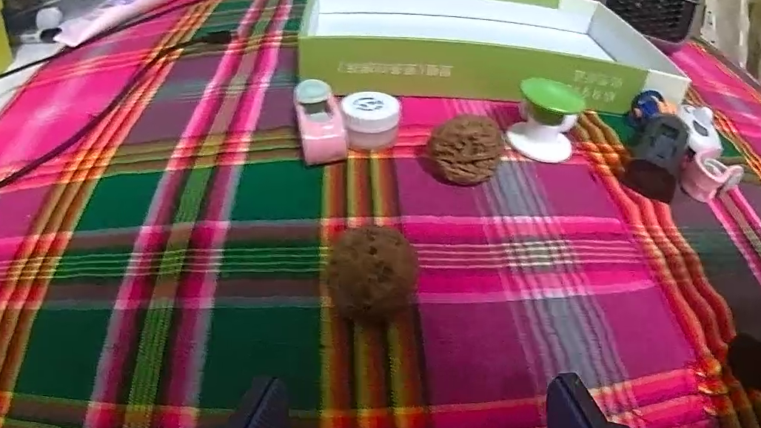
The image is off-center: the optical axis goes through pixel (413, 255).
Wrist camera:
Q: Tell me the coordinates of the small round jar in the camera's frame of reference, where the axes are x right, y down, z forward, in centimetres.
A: (-1.8, -6.0, 18.6)
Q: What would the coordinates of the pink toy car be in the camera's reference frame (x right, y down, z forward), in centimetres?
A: (-3.9, -5.6, 17.6)
